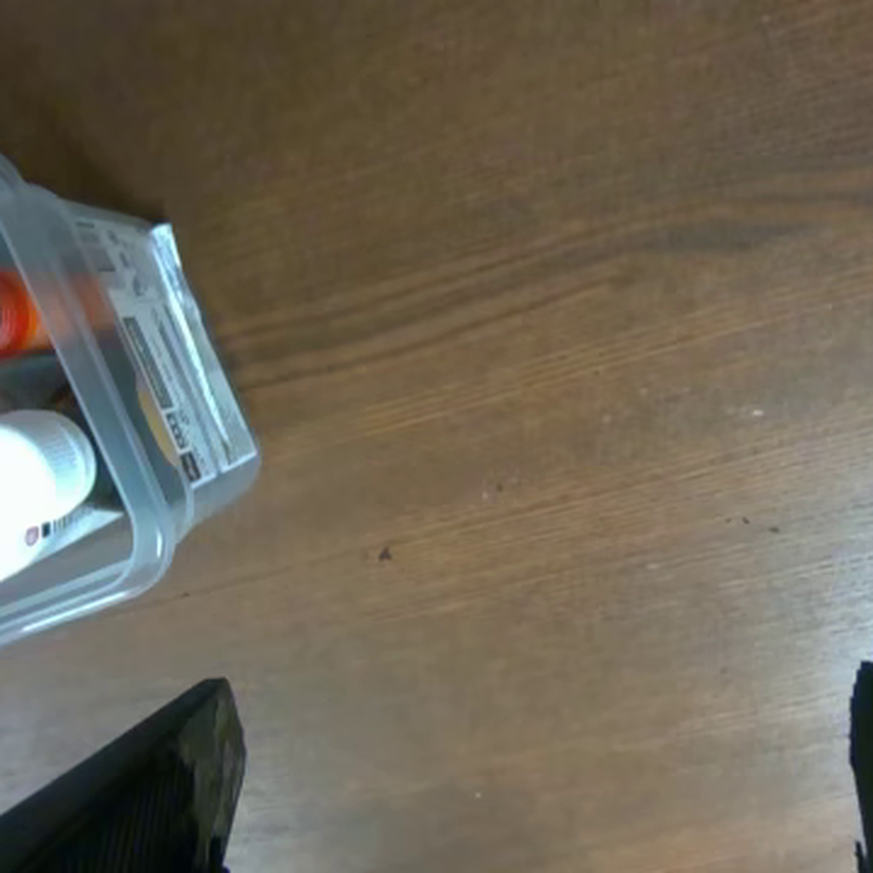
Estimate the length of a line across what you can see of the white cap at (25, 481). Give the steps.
True size ≈ 3.0 cm
Edges: (6, 413), (37, 523)
Apparent size = sqrt((37 - 6)^2 + (523 - 413)^2) = 114 px
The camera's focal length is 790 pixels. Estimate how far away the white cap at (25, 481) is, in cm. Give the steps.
Depth = focal length * true size / apparent size = 790 * 3.0 / 114 = 20.8 cm
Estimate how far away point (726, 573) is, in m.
0.30
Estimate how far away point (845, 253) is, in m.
0.28
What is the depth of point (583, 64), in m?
0.28
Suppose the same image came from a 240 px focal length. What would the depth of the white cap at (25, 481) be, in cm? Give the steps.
Depth = focal length * true size / apparent size = 240 * 3.0 / 114 = 6.3 cm
